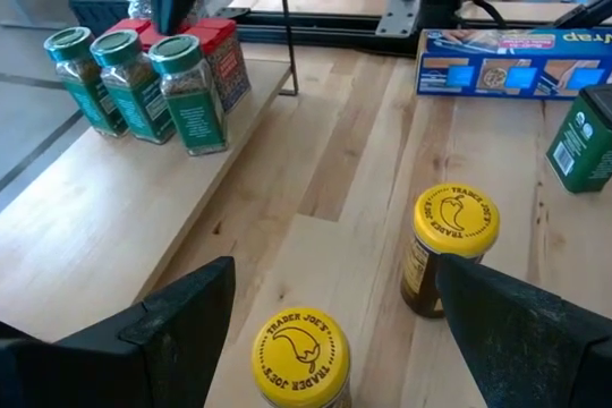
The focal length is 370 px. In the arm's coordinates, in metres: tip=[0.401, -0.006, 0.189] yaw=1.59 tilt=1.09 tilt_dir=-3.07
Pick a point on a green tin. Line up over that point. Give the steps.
Green tin: at (597, 135)
Going straight down, the gripper lands at: (340, 368)
Error right in the image: about 0.232 m
Error up in the image: about 0.193 m
Image right, in the arm's axes = (cos(yaw), sin(yaw)) = (cos(1.59), sin(1.59)) = (-0.019, 1.000)
Image up, in the arm's axes = (-sin(yaw), cos(yaw)) = (-1.000, -0.019)
Move = error right * image right + error up * image up = 0.232 * (-0.019, 1.000) + 0.193 * (-1.000, -0.019) = (-0.197, 0.228) m
New position = tip + move = (0.401, -0.006) + (-0.197, 0.228) = (0.204, 0.222) m
Distance to move = sqrt((-0.197)^2 + 0.228^2) = 0.301 m
Lined up before moving (within 0.02 m)? 0.301 >= 0.02, so no
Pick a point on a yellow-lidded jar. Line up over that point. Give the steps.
Yellow-lidded jar: at (302, 348)
Going straight down, the gripper lands at: (340, 368)
Error right in the image: about -0.018 m
Error up in the image: about 0.010 m
Image right, in the arm's axes = (cos(yaw), sin(yaw)) = (cos(1.59), sin(1.59)) = (-0.019, 1.000)
Image up, in the arm's axes = (-sin(yaw), cos(yaw)) = (-1.000, -0.019)
Move = error right * image right + error up * image up = -0.018 * (-0.019, 1.000) + 0.010 * (-1.000, -0.019) = (-0.010, -0.018) m
New position = tip + move = (0.401, -0.006) + (-0.010, -0.018) = (0.391, -0.024) m
Distance to move = sqrt((-0.010)^2 + (-0.018)^2) = 0.021 m
Lined up before moving (within 0.02 m)? 0.021 >= 0.02, so no
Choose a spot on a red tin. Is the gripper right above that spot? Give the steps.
Red tin: at (226, 59)
Going straight down, the gripper lands at: (340, 368)
Error right in the image: about -0.096 m
Error up in the image: about 0.324 m
Image right, in the arm's axes = (cos(yaw), sin(yaw)) = (cos(1.59), sin(1.59)) = (-0.019, 1.000)
Image up, in the arm's axes = (-sin(yaw), cos(yaw)) = (-1.000, -0.019)
Move = error right * image right + error up * image up = -0.096 * (-0.019, 1.000) + 0.324 * (-1.000, -0.019) = (-0.322, -0.102) m
New position = tip + move = (0.401, -0.006) + (-0.322, -0.102) = (0.079, -0.108) m
Distance to move = sqrt((-0.322)^2 + (-0.102)^2) = 0.338 m
Lined up (within 0.02 m)? 0.338 >= 0.02, so no
